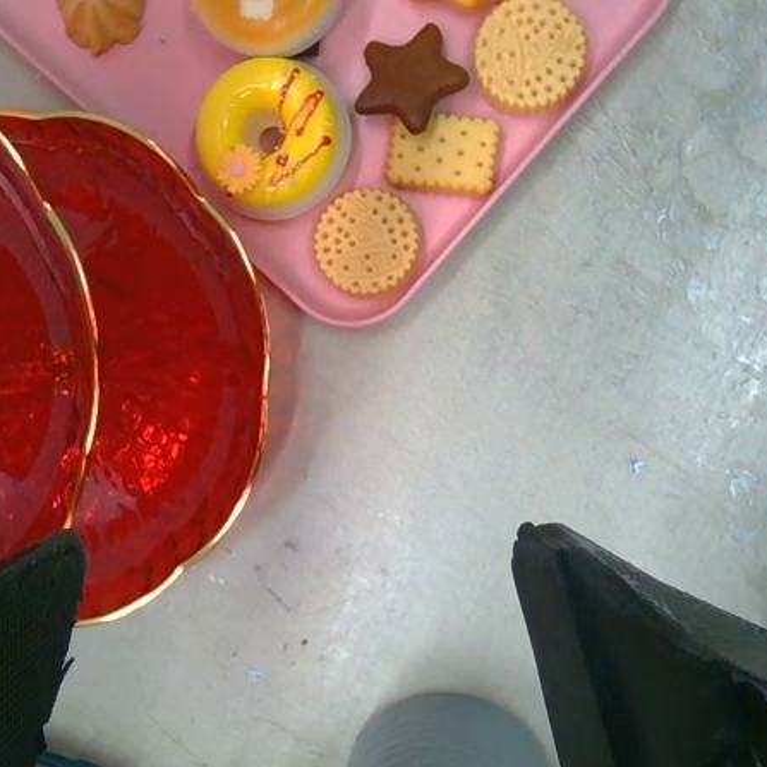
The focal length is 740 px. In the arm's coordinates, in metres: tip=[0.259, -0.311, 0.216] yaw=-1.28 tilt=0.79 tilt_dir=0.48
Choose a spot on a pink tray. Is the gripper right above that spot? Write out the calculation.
Pink tray: pixel (139, 84)
Going straight down, the gripper lands at: (413, 447)
Offset right in the image ≈ -0.130 m
Offset up in the image ≈ 0.170 m
Image right, in the arm's axes = (cos(yaw), sin(yaw)) = (cos(-1.28), sin(-1.28)) = (0.287, -0.958)
Image up, in the arm's axes = (-sin(yaw), cos(yaw)) = (0.958, 0.287)
Move = offset right × image right + offset up × image up = -0.130 × (0.287, -0.958) + 0.170 × (0.958, 0.287) = (0.126, 0.173) m
Target = tip + move = (0.259, -0.311) + (0.126, 0.173) = (0.385, -0.138) m
Distance to move = √(0.126² + 0.173²) = 0.214 m
Lined up (within 0.02 m)? 0.214 ≥ 0.02, so no
